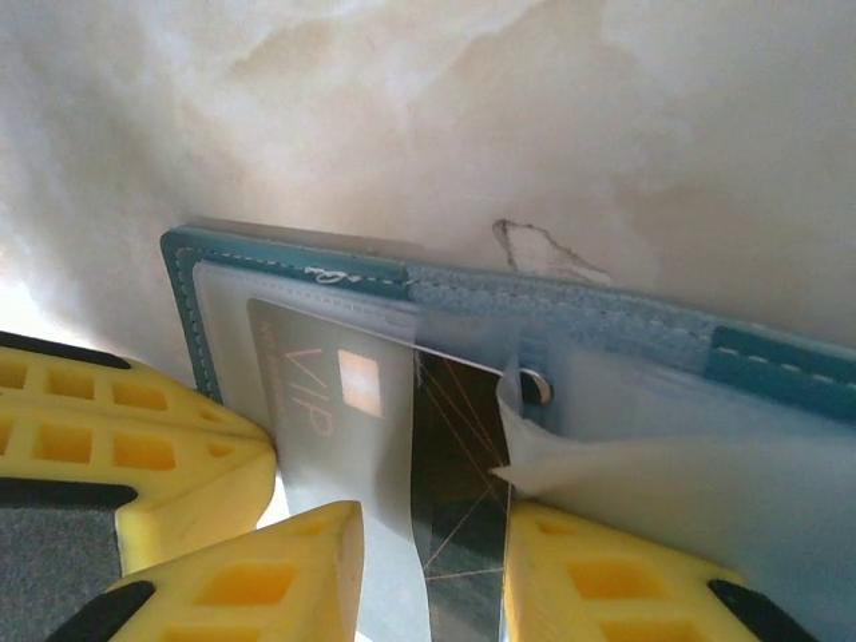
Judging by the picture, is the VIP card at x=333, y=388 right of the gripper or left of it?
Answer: left
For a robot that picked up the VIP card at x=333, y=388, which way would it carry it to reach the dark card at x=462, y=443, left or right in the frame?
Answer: right
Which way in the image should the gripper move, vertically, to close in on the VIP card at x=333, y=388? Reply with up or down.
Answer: up
